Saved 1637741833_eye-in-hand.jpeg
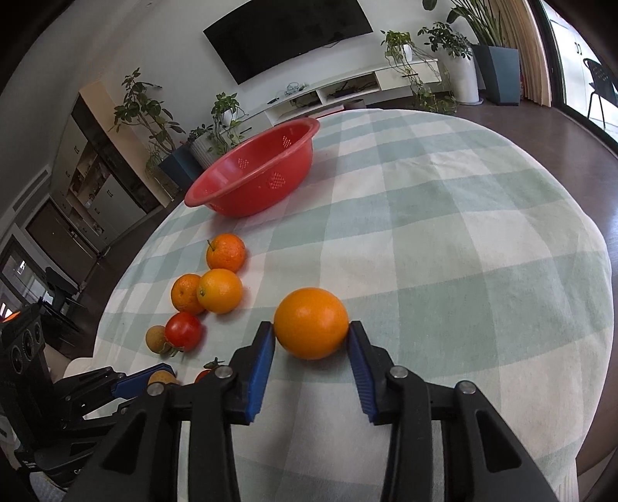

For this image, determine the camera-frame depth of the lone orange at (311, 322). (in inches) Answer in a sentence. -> From the viewpoint of this photo, the lone orange at (311, 322) is 4.2 inches away.
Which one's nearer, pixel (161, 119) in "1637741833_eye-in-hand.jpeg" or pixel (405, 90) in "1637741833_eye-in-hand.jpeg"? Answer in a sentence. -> Of pixel (161, 119) in "1637741833_eye-in-hand.jpeg" and pixel (405, 90) in "1637741833_eye-in-hand.jpeg", nearest the camera position is pixel (405, 90) in "1637741833_eye-in-hand.jpeg".
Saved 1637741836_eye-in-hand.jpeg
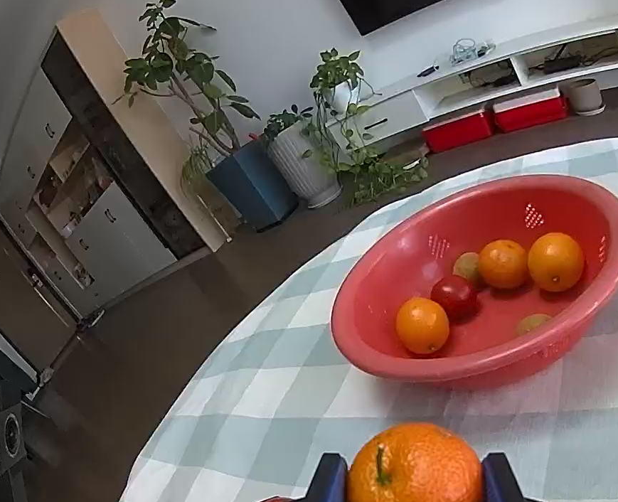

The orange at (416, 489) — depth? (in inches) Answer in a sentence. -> From the lens, the orange at (416, 489) is about 3.7 inches away.
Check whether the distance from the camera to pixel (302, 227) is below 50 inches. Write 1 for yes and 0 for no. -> 0
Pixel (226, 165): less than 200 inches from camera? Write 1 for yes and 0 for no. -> 1
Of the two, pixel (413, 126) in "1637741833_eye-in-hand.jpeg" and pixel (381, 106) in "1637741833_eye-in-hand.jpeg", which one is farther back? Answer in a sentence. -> Of the pair pixel (413, 126) in "1637741833_eye-in-hand.jpeg" and pixel (381, 106) in "1637741833_eye-in-hand.jpeg", the one farther out is pixel (381, 106) in "1637741833_eye-in-hand.jpeg".
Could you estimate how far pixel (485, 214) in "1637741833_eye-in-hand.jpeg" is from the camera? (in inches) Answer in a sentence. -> Pixel (485, 214) in "1637741833_eye-in-hand.jpeg" has a depth from the camera of 5.2 inches.
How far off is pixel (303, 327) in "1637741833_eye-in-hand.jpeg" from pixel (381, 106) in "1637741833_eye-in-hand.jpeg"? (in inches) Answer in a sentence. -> The estimated distance from pixel (303, 327) in "1637741833_eye-in-hand.jpeg" to pixel (381, 106) in "1637741833_eye-in-hand.jpeg" is 86.5 inches.
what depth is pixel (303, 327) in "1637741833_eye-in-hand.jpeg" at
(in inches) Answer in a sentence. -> Pixel (303, 327) in "1637741833_eye-in-hand.jpeg" is at a depth of 4.2 inches.
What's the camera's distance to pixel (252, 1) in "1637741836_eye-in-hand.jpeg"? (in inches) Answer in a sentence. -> The range from the camera to pixel (252, 1) in "1637741836_eye-in-hand.jpeg" is 89.8 inches.
